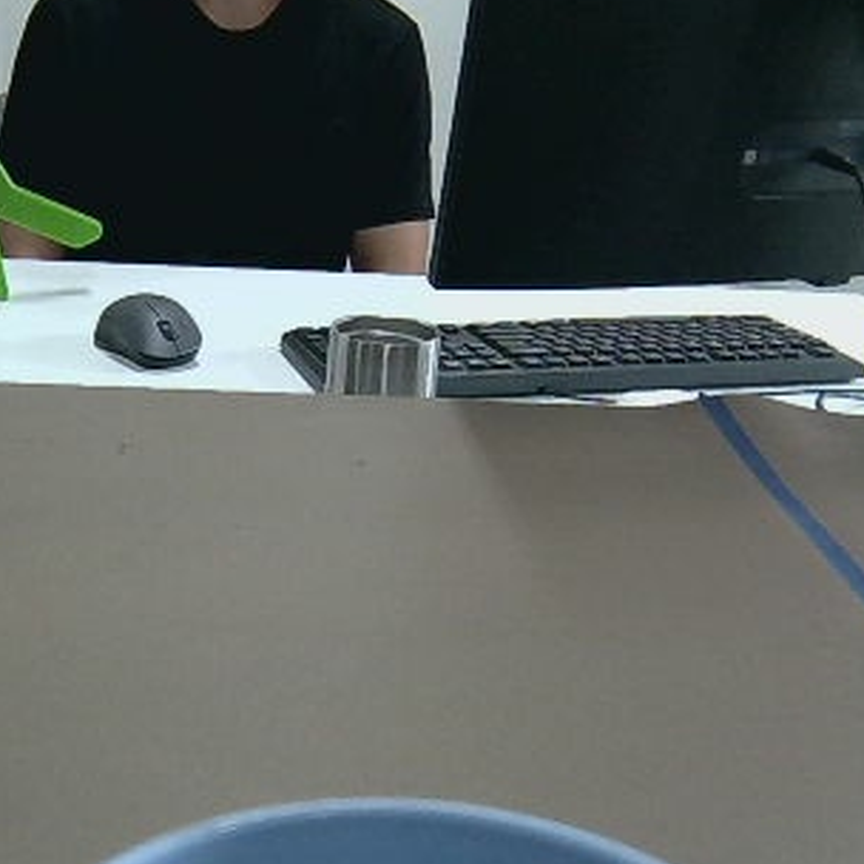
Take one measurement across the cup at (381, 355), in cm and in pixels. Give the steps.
Real span ~ 5.5 cm
Endpoints: (329, 354), (437, 358)
Span in the image = sqrt((437 - 329)**2 + (358 - 354)**2) = 108 px
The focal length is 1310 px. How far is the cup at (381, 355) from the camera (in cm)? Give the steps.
Depth = focal length * real span / span in the image = 1310 * 5.5 / 108 = 66.7 cm
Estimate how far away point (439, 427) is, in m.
0.602
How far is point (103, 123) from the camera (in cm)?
141.1
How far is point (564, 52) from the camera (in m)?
0.644
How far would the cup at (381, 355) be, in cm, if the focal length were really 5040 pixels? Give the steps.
Depth = focal length * real span / span in the image = 5040 * 5.5 / 108 = 256.7 cm
